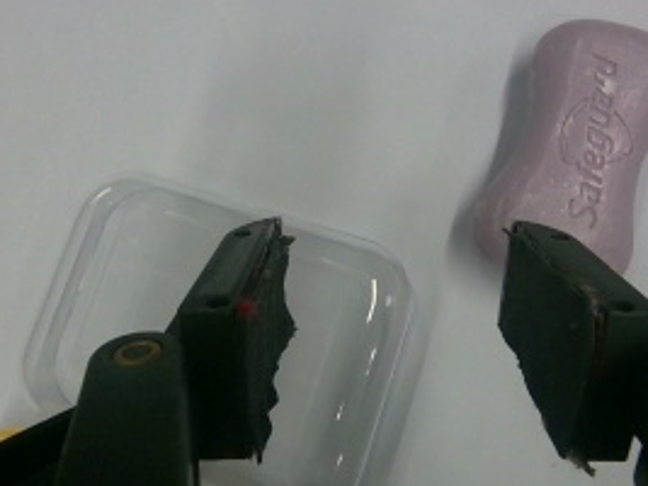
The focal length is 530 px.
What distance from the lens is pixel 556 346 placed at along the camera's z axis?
0.264 feet

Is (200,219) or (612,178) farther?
(200,219)

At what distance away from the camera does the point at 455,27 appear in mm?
208

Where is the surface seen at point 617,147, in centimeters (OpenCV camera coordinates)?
(9.1, -3.0, 15.9)

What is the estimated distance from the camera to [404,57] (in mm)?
210

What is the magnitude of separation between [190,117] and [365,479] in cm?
15.7

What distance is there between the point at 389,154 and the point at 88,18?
15.2cm

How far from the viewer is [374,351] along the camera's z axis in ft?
0.63

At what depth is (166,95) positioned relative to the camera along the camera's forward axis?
0.23 m

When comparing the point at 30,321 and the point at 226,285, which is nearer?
the point at 226,285

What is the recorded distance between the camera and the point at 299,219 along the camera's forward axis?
8.11 inches

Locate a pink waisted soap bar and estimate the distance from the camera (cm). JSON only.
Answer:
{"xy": [581, 147], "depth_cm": 16.0}

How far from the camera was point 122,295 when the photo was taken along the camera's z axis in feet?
0.70

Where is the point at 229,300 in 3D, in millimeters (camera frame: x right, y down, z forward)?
(-14, 8, 78)

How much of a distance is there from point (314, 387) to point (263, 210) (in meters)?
0.07

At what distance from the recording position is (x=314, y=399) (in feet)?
0.63

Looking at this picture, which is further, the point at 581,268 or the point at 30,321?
the point at 30,321

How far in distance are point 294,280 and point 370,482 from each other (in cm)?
7.7
